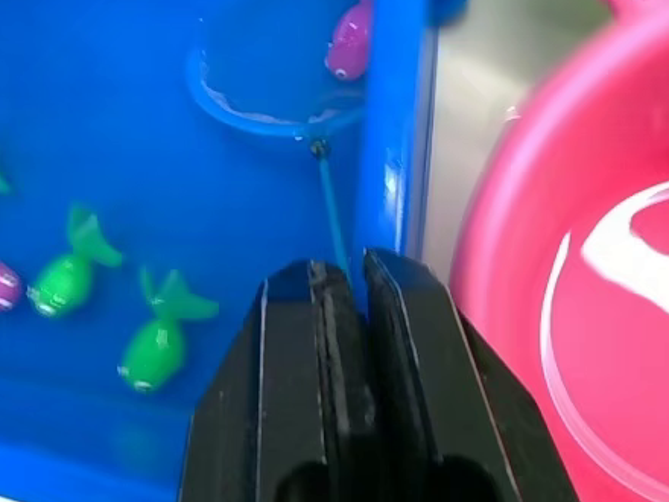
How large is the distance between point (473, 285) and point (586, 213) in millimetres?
72

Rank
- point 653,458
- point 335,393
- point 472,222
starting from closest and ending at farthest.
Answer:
1. point 335,393
2. point 472,222
3. point 653,458

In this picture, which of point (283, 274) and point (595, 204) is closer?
point (283, 274)

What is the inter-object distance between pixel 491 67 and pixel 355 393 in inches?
5.87

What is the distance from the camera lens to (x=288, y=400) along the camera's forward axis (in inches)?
2.33

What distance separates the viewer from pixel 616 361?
152 mm

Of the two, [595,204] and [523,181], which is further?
[595,204]

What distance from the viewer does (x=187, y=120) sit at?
0.19 meters

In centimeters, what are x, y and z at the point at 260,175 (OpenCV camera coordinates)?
(-2.2, -2.3, 17.8)

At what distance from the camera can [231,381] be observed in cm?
6.4

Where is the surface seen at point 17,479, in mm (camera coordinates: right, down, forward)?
(-55, 40, 102)

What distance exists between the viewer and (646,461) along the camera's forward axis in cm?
14.6

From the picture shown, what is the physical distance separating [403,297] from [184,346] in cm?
10.9

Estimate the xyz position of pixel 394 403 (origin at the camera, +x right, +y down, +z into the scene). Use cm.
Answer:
(0.6, 1.6, 6.5)

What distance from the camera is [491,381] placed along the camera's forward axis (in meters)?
0.07

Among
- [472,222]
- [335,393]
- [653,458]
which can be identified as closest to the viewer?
[335,393]

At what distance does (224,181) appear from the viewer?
180 millimetres

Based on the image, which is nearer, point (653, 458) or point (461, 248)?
point (461, 248)

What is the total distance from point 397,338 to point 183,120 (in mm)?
145

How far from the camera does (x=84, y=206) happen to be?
0.19 metres

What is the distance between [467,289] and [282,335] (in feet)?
0.14

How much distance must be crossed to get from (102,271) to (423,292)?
135mm

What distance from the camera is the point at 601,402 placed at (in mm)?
150
